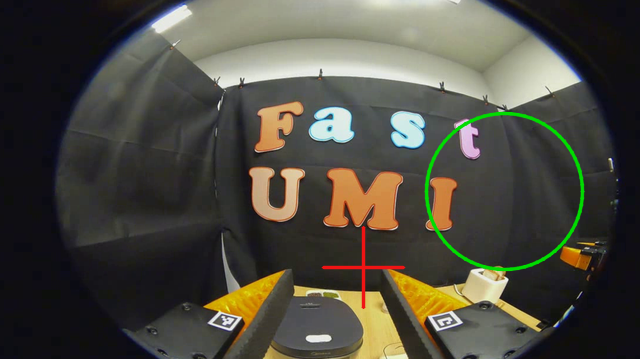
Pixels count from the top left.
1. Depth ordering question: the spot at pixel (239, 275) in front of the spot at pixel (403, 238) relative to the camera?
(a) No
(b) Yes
a
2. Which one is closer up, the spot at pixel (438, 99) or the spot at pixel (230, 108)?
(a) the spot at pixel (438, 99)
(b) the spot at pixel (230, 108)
a
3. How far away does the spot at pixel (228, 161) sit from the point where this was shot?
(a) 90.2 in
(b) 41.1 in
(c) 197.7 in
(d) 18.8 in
b
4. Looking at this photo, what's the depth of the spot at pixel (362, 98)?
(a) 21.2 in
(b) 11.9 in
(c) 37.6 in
c
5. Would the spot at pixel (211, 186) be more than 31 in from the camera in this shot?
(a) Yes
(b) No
a
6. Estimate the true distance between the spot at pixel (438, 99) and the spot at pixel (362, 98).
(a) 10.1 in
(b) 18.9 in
b
